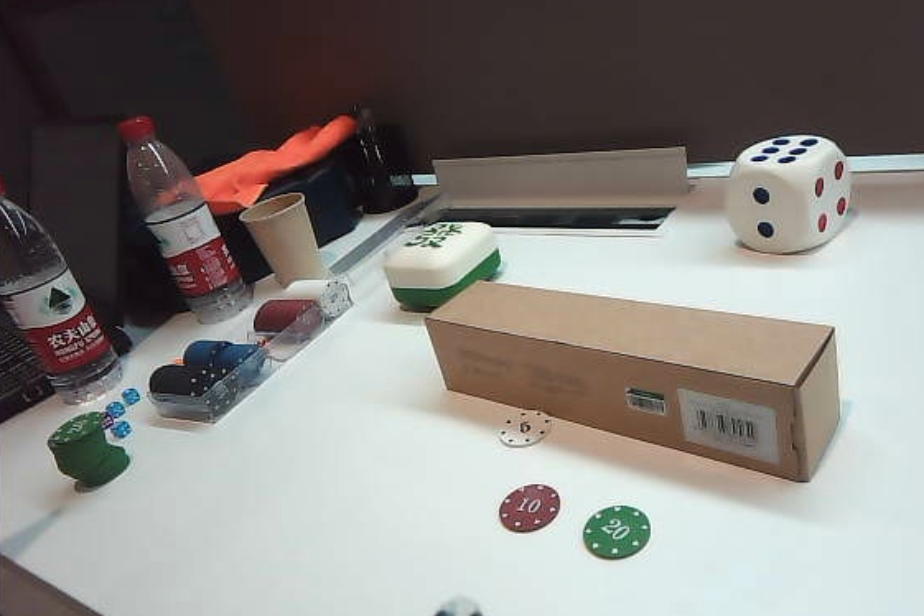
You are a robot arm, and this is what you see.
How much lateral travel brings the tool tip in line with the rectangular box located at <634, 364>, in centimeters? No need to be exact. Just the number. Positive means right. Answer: 7
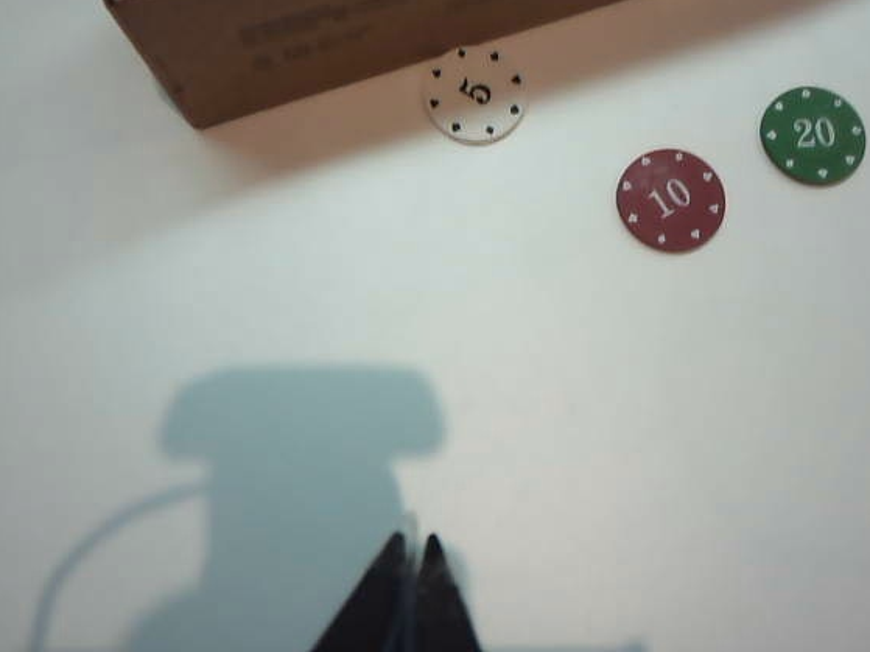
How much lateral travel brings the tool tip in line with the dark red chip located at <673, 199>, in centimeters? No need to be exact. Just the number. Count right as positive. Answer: 8
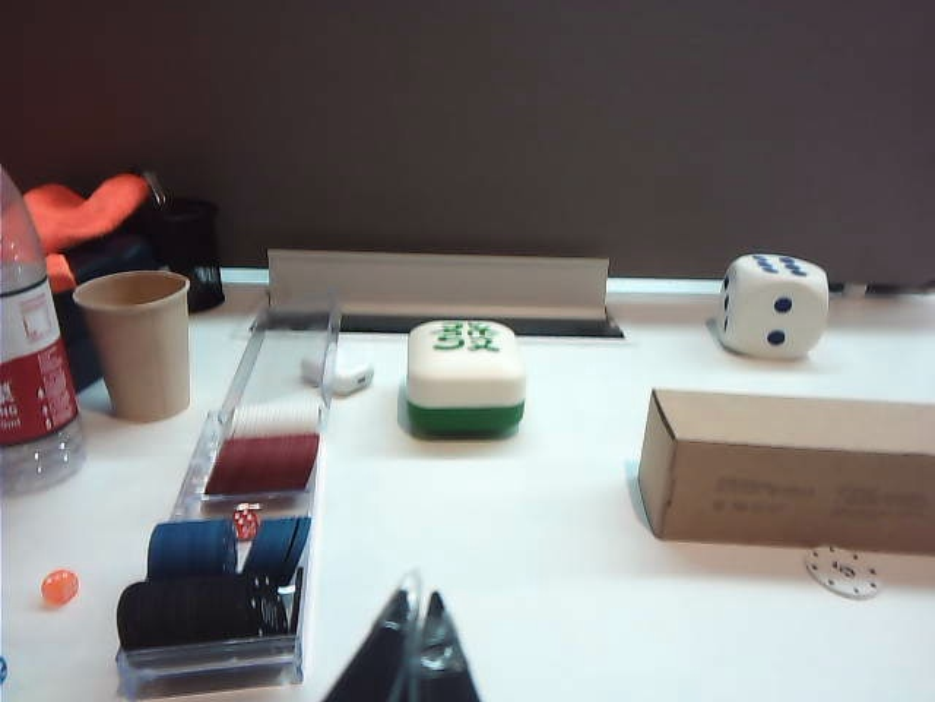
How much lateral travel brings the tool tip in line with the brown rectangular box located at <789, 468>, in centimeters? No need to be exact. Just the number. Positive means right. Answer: 18
